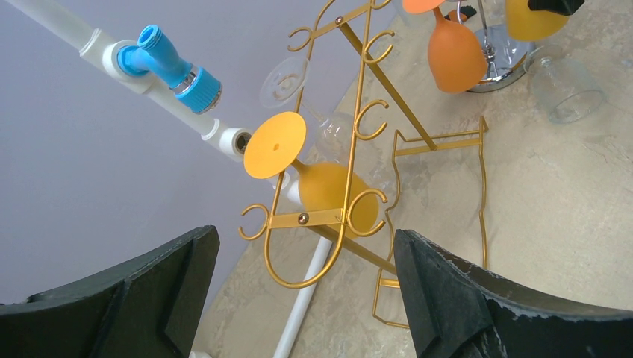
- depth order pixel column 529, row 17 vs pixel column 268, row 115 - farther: pixel column 268, row 115
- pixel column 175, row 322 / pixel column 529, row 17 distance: 581 mm
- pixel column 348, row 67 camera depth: 786 mm
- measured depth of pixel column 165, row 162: 592 mm
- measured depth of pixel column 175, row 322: 104 mm
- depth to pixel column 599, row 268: 394 mm
